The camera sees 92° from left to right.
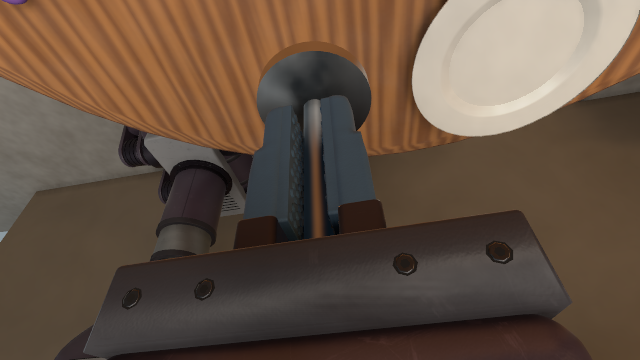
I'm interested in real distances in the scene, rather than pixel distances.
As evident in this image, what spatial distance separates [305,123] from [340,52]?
0.032m

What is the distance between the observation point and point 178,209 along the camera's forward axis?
853 mm

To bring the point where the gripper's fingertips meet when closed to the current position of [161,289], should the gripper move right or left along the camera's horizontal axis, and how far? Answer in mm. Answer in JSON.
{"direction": "left", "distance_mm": 34}

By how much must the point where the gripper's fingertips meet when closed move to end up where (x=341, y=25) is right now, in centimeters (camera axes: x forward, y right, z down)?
(23.7, 2.7, -16.6)

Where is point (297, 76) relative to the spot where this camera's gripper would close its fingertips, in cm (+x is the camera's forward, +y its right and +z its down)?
(-0.2, -0.8, -2.5)

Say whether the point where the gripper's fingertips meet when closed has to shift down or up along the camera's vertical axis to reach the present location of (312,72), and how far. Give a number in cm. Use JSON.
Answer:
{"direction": "up", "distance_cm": 2.6}

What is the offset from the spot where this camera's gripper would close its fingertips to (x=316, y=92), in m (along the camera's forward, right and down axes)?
(0.003, 0.000, -0.020)

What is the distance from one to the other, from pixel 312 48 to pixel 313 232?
0.074 m

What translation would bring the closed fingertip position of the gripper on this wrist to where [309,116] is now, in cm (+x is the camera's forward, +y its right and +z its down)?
(-0.1, -0.3, -0.8)

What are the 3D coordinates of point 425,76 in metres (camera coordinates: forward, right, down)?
(0.408, 0.140, -0.137)

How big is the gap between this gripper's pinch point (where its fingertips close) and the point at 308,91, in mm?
21

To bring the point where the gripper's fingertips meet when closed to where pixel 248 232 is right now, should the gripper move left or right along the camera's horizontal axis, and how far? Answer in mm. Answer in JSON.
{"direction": "left", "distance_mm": 17}

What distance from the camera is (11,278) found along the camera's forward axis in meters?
1.537

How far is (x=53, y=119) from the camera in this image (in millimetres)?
1541

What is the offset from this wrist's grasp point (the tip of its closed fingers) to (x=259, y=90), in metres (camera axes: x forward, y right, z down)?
(0.003, -0.025, -0.021)

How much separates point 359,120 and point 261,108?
0.152ft

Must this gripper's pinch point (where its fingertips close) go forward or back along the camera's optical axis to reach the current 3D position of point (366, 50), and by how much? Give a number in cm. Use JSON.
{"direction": "forward", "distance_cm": 26.2}

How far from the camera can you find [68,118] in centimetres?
154.0

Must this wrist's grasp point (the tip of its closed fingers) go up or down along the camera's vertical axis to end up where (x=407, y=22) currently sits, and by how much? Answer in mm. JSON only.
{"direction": "up", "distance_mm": 170}

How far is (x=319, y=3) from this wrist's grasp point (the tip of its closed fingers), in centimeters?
28.4
